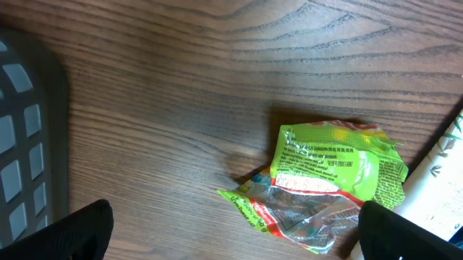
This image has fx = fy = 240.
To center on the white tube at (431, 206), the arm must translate right.
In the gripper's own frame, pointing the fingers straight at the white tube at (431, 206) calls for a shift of 17 cm to the right and 8 cm down.
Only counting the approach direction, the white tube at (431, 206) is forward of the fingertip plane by 8 cm.
